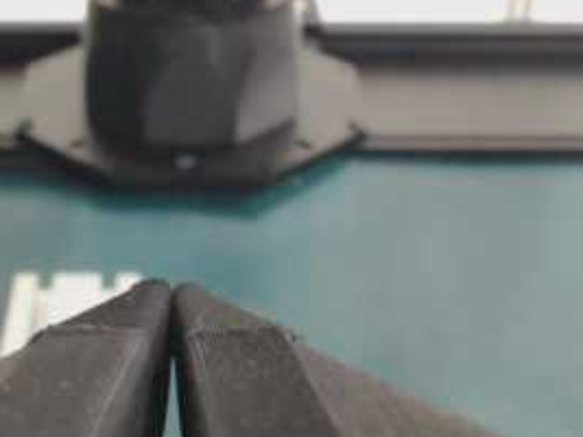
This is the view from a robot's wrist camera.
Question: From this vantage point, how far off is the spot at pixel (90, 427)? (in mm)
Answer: 110 mm.

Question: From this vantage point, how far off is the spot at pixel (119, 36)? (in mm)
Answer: 764 mm.

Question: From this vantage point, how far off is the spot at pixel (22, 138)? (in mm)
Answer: 806 mm.

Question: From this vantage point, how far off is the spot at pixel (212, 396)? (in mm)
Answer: 118 mm.

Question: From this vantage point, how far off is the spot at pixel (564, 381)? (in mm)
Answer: 649 mm.

